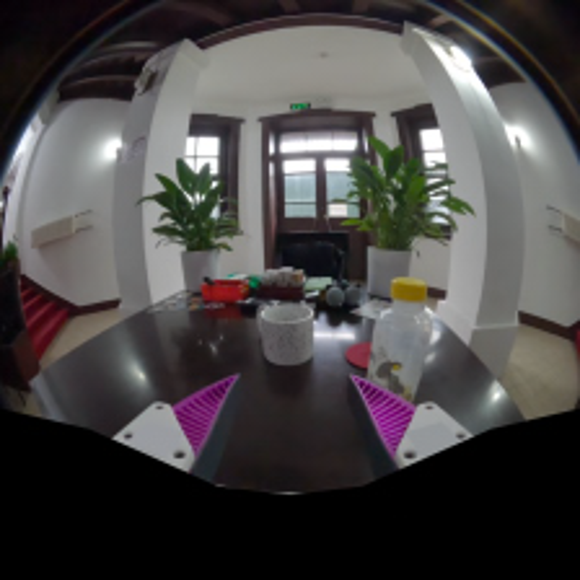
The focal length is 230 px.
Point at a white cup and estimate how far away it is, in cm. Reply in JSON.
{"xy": [286, 330], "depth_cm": 34.2}
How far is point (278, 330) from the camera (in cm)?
34.4
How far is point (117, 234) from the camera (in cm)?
125.6
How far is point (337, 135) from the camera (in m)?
3.157
